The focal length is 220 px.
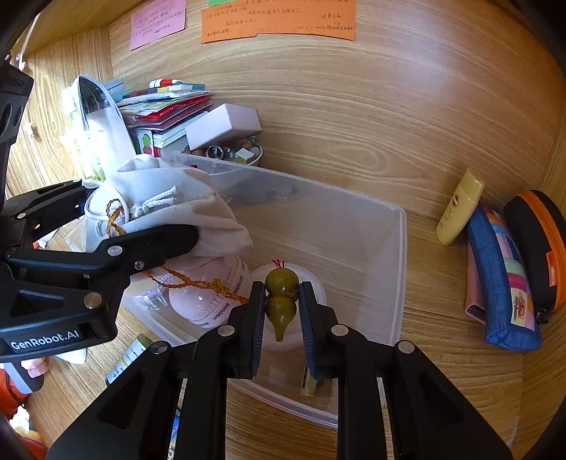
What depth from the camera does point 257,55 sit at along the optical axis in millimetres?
207

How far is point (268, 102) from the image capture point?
250 millimetres

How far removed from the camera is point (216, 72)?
23.8 cm

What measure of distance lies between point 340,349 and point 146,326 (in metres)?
0.167

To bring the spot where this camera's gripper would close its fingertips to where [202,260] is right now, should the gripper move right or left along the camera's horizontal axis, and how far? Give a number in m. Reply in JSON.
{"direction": "left", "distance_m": 0.045}

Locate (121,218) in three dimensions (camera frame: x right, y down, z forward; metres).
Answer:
(-0.086, -0.009, 0.096)

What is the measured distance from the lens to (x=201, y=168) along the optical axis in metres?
0.226

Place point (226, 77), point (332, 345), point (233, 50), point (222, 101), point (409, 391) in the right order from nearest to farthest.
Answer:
point (409, 391) < point (332, 345) < point (233, 50) < point (226, 77) < point (222, 101)

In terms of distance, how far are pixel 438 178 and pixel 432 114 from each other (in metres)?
0.087

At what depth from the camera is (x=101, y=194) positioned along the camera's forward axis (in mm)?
88

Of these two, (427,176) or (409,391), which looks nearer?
(409,391)

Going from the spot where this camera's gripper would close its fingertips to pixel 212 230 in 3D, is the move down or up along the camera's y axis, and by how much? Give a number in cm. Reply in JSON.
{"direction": "up", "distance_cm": 3.9}

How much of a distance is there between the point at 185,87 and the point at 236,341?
11.88 inches

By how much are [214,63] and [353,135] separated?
0.217 meters

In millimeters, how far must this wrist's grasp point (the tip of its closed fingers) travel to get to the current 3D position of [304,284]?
22

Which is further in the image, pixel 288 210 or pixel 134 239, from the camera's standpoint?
pixel 288 210

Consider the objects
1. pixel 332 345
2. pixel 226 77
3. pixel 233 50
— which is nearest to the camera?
pixel 332 345

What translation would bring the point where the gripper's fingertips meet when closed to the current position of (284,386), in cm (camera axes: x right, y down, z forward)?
(0.2, 7.4, 0.2)

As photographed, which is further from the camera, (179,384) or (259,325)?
(259,325)

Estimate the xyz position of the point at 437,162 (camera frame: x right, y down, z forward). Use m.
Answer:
(0.200, -0.092, 0.213)

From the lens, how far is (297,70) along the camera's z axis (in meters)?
0.208

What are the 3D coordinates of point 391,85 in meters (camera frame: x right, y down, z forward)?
(0.127, -0.169, 0.179)

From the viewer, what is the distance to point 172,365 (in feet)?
0.205

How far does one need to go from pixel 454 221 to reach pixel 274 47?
30.5 centimetres

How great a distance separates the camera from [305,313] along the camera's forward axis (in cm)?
9.3

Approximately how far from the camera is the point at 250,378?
2.61 inches

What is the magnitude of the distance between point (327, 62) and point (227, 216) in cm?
21.5
